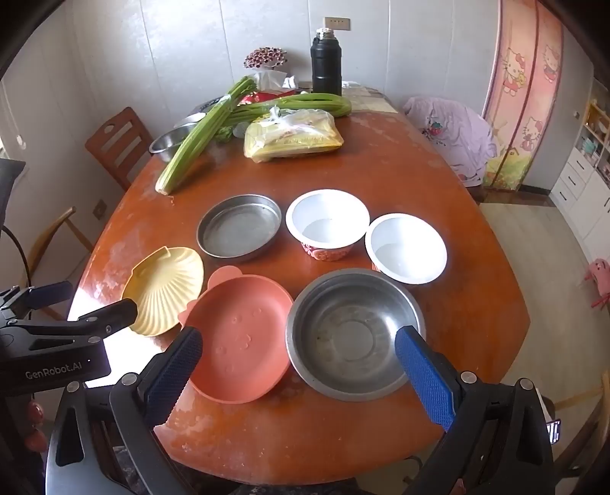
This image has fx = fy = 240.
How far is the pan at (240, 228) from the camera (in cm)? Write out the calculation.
True span: about 14.2 cm
Edges: (200, 248), (279, 208)
Span in the image = sqrt((279 - 200)^2 + (248 - 208)^2) = 89 px
Depth = focal length * true span / span in the image = 240 * 14.2 / 89 = 38.3 cm
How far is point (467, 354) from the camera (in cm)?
22.9
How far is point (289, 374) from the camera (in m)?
0.242
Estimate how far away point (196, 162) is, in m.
0.524
